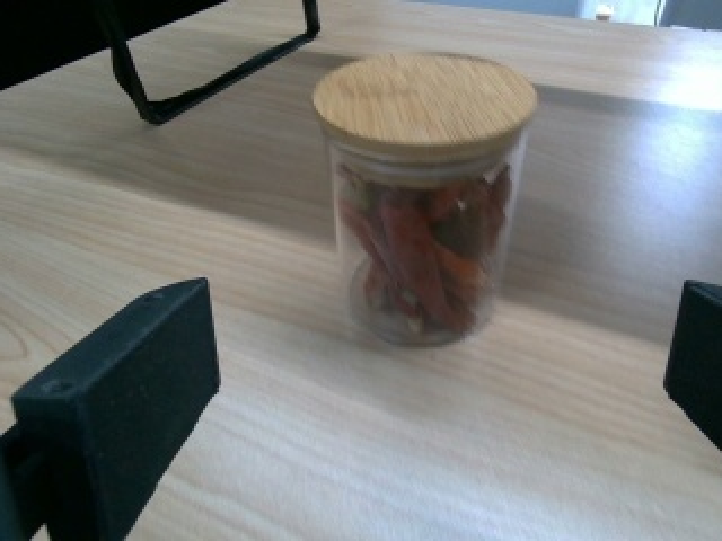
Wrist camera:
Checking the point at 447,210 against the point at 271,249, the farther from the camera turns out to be the point at 271,249.
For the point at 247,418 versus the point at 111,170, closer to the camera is the point at 247,418.
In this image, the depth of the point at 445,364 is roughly 0.203 meters.
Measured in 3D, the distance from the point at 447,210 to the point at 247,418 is 0.109 meters.
